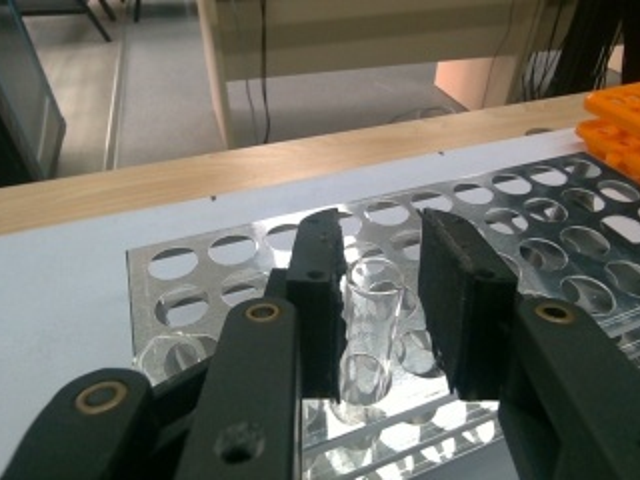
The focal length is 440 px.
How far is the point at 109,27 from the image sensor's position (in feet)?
10.65

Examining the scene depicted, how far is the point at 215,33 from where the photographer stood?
135.5cm

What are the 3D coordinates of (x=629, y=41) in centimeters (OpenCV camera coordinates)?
(91.3, -58.8, 123.9)

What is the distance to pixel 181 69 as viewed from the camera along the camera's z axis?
2.53m

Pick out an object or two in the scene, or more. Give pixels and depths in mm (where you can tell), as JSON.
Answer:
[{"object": "clear glass tube", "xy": [373, 331]}, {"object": "metal rack", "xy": [553, 241], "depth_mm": 180}]

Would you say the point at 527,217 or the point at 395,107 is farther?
the point at 395,107

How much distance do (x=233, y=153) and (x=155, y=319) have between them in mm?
295

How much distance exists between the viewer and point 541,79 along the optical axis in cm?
166.9

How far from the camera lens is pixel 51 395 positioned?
8.30 inches

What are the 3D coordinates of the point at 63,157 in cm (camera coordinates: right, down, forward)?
(-100.8, -32.7, 173.4)

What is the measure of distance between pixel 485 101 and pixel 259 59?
1.00m

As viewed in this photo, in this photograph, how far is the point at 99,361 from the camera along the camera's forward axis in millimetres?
225

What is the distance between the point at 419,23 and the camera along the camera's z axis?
57.00 inches

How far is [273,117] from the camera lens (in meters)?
1.97

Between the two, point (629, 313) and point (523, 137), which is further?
point (523, 137)

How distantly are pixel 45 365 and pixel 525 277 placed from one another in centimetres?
23.1

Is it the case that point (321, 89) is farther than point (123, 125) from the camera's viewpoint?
Yes
